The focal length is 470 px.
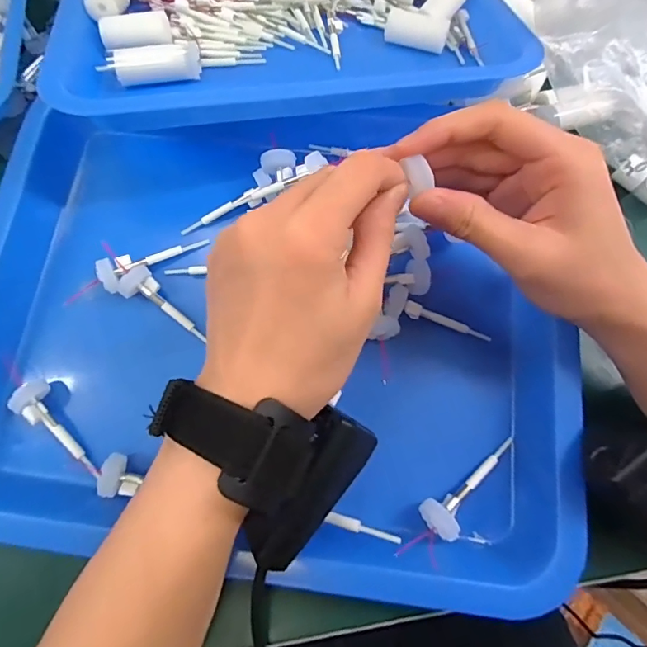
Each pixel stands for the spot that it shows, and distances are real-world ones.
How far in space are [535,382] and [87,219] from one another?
29.1cm

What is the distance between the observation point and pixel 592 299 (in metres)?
0.201

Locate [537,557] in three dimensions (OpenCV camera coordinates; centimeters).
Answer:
(10.7, 11.4, 25.4)

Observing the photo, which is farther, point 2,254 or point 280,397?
point 2,254

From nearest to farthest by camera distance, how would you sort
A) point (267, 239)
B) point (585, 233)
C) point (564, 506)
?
point (267, 239)
point (585, 233)
point (564, 506)

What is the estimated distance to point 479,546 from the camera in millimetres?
260

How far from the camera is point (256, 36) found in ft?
0.961

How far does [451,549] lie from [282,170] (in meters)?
0.227

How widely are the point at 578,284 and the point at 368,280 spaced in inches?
3.54

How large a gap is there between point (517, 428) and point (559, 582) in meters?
0.071

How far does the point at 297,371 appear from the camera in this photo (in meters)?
0.176

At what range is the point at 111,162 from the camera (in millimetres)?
305

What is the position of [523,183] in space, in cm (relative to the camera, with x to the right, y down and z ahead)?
(9.0, -6.4, 20.8)

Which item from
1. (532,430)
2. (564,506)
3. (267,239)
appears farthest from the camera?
(532,430)

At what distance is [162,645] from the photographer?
0.195m

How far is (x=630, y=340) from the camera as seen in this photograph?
0.213 meters

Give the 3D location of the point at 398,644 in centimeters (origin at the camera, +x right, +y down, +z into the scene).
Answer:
(6.1, 25.9, 42.5)

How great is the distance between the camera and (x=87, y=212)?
0.300 meters

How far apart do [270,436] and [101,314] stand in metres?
0.181

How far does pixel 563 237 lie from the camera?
193mm

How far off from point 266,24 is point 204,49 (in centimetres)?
4.8

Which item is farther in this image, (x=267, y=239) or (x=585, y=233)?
(x=585, y=233)

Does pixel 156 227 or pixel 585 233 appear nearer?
pixel 585 233
